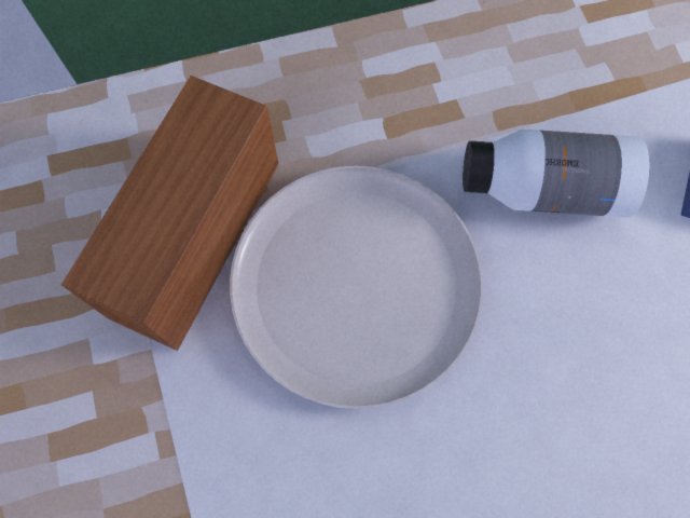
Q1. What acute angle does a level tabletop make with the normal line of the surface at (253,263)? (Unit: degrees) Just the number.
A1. 72

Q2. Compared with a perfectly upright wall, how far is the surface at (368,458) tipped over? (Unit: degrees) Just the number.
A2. 90

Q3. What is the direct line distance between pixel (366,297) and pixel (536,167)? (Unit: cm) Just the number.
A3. 12.0

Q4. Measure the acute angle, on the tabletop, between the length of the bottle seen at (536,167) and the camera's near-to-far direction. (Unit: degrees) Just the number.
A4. 86

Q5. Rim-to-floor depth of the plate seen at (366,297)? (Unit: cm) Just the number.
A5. 0.8

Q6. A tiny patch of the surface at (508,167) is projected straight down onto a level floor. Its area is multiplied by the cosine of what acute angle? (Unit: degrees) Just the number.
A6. 38

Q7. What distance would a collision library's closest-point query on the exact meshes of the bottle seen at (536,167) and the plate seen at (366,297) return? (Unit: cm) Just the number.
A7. 1.2

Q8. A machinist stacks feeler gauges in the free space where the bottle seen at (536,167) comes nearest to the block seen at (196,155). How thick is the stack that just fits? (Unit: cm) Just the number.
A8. 11.4

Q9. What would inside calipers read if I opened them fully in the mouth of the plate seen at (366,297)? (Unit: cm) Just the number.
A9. 14.2

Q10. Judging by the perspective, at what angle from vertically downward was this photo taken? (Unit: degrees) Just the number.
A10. 19

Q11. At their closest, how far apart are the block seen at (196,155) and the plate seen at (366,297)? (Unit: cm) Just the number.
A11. 0.4

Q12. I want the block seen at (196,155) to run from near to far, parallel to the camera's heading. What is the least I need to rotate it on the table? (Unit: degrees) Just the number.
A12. 24

